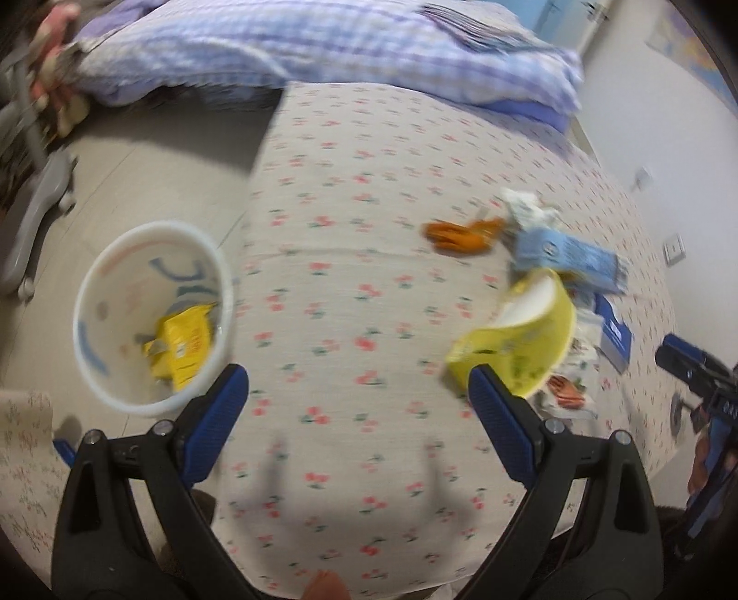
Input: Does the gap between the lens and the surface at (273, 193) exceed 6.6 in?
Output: Yes.
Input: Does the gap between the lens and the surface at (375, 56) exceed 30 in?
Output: No.
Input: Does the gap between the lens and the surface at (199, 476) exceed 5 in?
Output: No.
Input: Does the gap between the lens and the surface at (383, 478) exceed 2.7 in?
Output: Yes.
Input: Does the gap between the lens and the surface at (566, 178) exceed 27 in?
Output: No.
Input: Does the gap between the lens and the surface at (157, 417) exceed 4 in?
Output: Yes.
